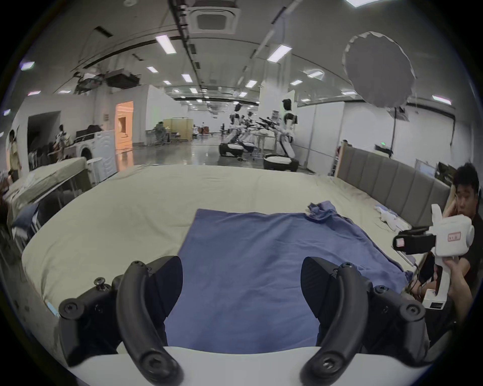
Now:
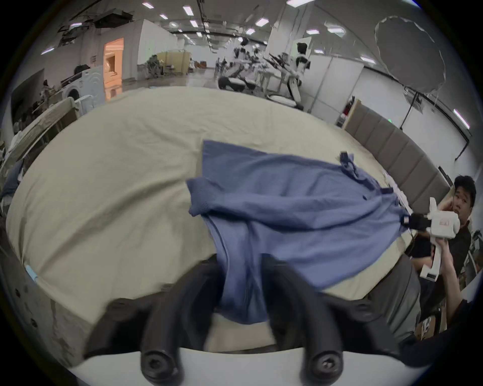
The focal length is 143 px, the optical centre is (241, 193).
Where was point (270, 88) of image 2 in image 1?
[267, 147]
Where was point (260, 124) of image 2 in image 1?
[243, 205]
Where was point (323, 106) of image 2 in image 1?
[317, 155]
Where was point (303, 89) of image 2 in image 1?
[296, 143]
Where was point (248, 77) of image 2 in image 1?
[246, 140]
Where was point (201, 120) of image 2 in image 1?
[190, 209]
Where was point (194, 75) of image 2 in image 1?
[198, 141]
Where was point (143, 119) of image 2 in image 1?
[144, 207]
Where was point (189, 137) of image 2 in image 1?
[177, 230]
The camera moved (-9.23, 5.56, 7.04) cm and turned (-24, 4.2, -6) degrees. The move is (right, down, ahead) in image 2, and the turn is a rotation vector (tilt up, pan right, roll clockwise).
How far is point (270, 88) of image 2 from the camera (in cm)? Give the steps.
Match in image 1: (267, 147)
Lens distortion: too large to triangulate
Depth ≈ 433.0 cm
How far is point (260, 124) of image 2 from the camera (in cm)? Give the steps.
Match in image 1: (243, 205)
Lens distortion: too large to triangulate
Depth ≈ 45.5 cm
